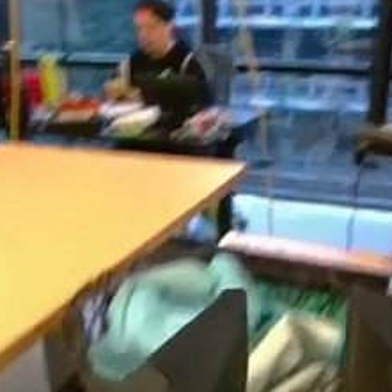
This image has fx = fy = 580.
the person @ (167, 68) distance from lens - 2.84 m
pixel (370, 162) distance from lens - 1.26 m
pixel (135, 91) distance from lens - 2.76 m
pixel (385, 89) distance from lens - 1.26 m
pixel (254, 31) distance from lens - 3.48 m
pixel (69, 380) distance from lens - 0.66 m
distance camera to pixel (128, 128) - 2.41 m
